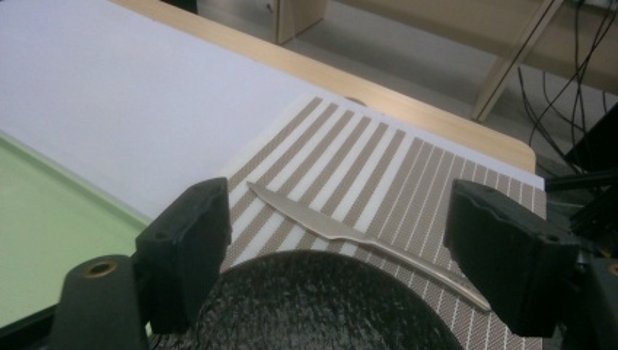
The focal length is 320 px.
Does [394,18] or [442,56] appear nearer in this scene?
[394,18]

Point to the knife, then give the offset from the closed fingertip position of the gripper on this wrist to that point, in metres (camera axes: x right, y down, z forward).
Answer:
(350,235), offset (0.028, 0.046, 0.164)

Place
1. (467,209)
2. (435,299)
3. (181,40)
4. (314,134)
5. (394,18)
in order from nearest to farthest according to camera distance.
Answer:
(467,209) → (435,299) → (314,134) → (181,40) → (394,18)

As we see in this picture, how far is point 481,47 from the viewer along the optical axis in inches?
55.17

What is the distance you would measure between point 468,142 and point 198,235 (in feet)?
1.350

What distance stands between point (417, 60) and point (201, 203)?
223.3 cm

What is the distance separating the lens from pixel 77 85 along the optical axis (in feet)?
1.227

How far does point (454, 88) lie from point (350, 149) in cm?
179.7

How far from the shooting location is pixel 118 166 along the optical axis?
301 millimetres

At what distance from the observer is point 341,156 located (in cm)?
34.5

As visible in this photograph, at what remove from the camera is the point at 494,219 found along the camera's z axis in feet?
0.249

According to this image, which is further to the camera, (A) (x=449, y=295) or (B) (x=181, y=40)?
(B) (x=181, y=40)

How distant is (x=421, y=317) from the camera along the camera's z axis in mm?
215

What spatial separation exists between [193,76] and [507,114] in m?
1.778

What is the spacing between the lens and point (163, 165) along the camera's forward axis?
30.8 cm

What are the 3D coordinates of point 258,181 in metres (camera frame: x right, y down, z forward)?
(-0.048, 0.006, 0.307)

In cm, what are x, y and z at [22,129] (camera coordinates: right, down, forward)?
(-28.9, -4.6, 31.8)

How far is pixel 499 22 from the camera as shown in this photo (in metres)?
1.294
